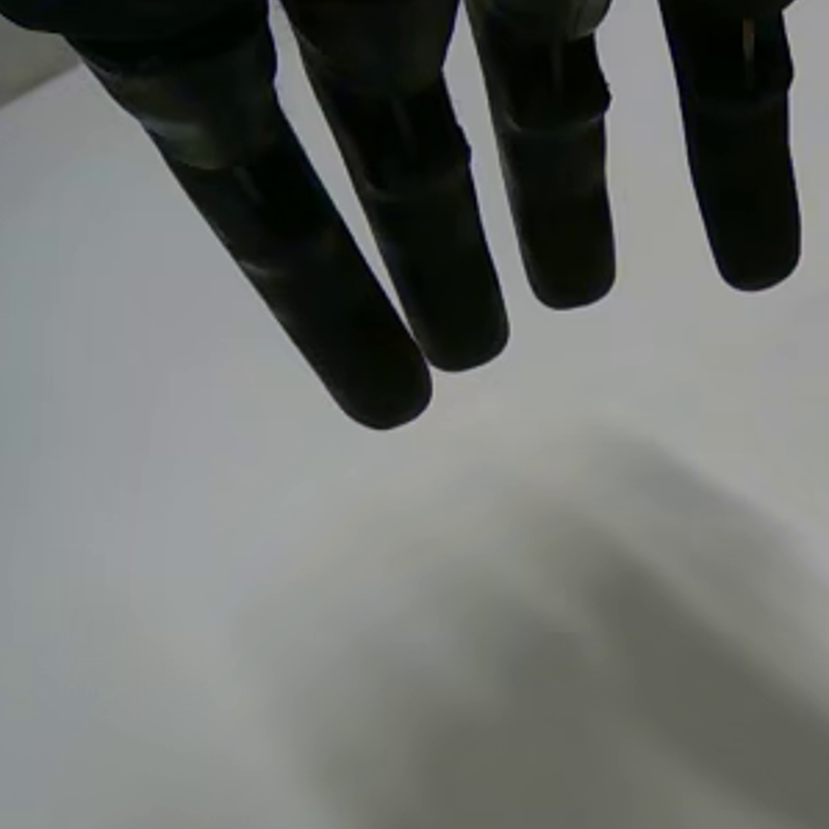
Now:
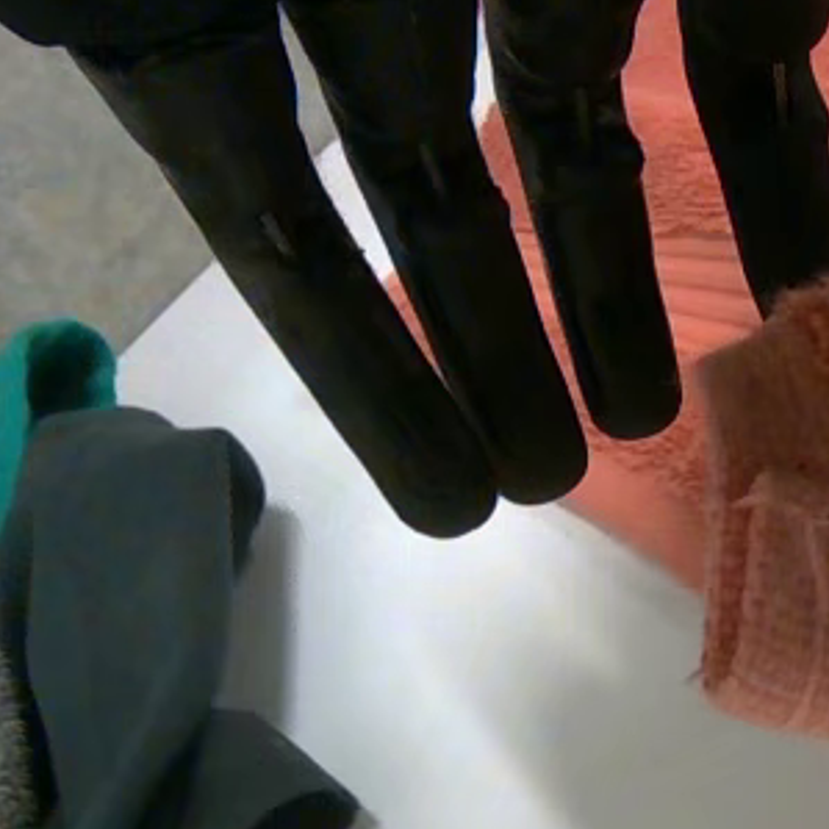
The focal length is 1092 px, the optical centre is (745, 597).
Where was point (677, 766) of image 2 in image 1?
[111, 660]
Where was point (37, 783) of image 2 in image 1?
out of view
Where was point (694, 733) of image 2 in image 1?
[129, 639]
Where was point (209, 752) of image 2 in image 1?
out of view
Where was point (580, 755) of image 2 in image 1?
[51, 644]
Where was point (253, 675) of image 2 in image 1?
out of view
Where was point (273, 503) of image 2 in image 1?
out of view
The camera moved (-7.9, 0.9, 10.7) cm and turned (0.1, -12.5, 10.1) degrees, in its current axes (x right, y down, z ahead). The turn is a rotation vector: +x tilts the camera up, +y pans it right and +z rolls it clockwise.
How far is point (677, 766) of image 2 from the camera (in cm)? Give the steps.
Same point in image 1: (111, 660)
Lens distortion: small
Without the rotation = (111, 660) rotated by (-0.1, 12.5, -10.1) degrees = (415, 737)
Parallax in x = 415 - 677 = -262 px
Pixels from centre = 415 - 745 = -330 px
Depth = (focal length * move right - pixels from centre * move ahead) / parallax = (1092 * (-7.9) - (-330) * 10.7) / (-262) = (-8626.8 - (-3531)) / (-262) = -5095.8 / (-262) = 19.4 cm
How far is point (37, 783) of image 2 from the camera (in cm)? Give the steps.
Same point in image 1: out of view, so can't triangulate
Depth ≈ 23.6 cm
